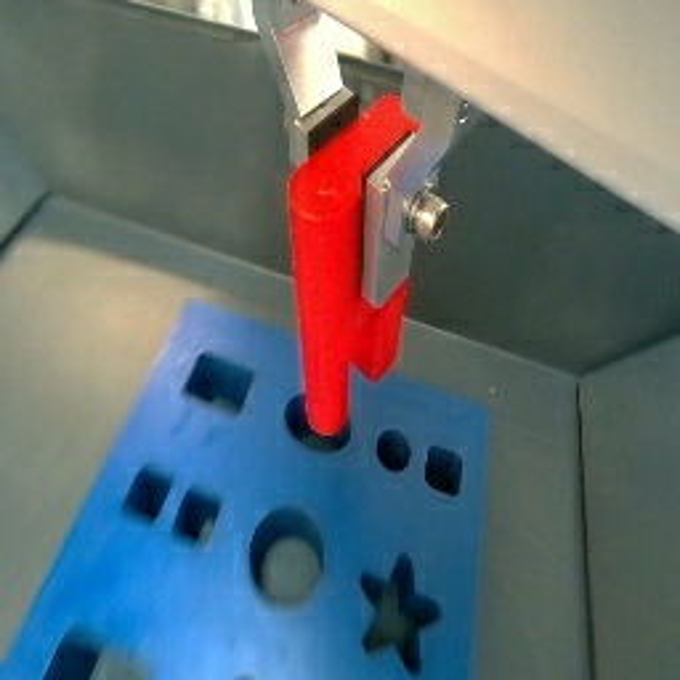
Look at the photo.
Which is at less depth: pixel x=381, y=83 or the block at x=253, y=484? Answer in a sentence.

The block at x=253, y=484 is nearer the lens.

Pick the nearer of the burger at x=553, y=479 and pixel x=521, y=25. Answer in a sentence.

I'd need a view that shows the burger, and this one doesn't.

